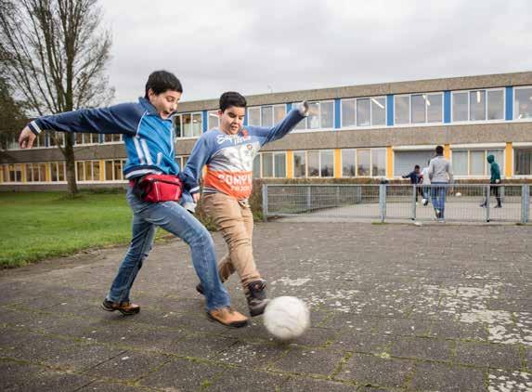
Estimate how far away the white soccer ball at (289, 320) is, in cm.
326.0
